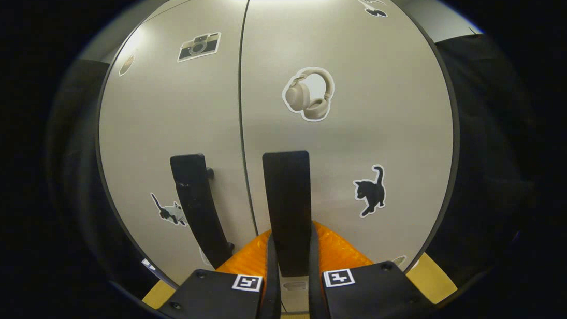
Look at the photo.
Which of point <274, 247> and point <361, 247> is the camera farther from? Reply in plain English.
When point <274, 247> and point <361, 247> are compared by camera distance, the farther is point <361, 247>.
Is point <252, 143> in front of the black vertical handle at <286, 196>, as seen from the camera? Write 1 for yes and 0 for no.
0
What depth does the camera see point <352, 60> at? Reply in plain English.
From where the picture was taken, point <352, 60> is about 129 mm away.
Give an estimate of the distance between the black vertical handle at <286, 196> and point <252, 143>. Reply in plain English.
distance from the black vertical handle at <286, 196> to point <252, 143> is roughly 63 mm
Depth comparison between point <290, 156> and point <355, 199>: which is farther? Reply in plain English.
From the camera's viewpoint, the farther of point <290, 156> and point <355, 199> is point <355, 199>.
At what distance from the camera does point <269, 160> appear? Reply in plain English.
From the lens, point <269, 160> is about 109 mm away.
